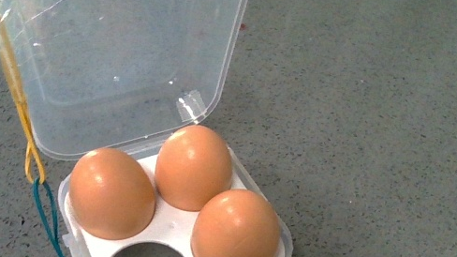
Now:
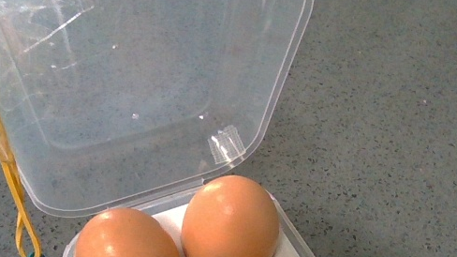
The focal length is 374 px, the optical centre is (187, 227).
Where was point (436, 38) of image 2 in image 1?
[376, 29]
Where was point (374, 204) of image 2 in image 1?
[315, 161]
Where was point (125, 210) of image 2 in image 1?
[109, 150]
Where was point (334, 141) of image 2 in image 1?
[285, 112]
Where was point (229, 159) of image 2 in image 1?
[194, 117]
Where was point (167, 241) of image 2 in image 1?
[143, 178]
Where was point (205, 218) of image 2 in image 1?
[173, 157]
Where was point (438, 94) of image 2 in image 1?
[374, 75]
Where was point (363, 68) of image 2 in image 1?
[312, 52]
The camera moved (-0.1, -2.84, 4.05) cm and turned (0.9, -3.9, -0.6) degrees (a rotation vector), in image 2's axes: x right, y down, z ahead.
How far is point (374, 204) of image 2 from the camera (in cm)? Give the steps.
In image 1: (315, 161)
Lens distortion: small
With the camera's turn undone = (315, 161) rotated by (-0.9, 3.9, 0.6) degrees = (344, 167)
Disparity in y = 167 − 204 = -37 px
Pixels from centre = 167 − 227 = -60 px
Depth = (focal length × move down − pixels from centre × move ahead) / disparity = (374 × (-2.84) − (-60) × 4.05) / (-37) = (-1062.16 − (-243)) / (-37) = -819.16 / (-37) = 22.1 cm
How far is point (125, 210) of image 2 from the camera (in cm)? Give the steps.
In image 1: (109, 150)
Lens distortion: small
With the camera's turn undone = (109, 150) rotated by (-0.9, 3.9, 0.6) degrees = (136, 156)
Disparity in y = 156 − 210 = -54 px
Pixels from centre = 156 − 227 = -71 px
Depth = (focal length × move down − pixels from centre × move ahead) / disparity = (374 × (-2.84) − (-71) × 4.05) / (-54) = (-1062.16 − (-287.55)) / (-54) = -774.61 / (-54) = 14.3 cm
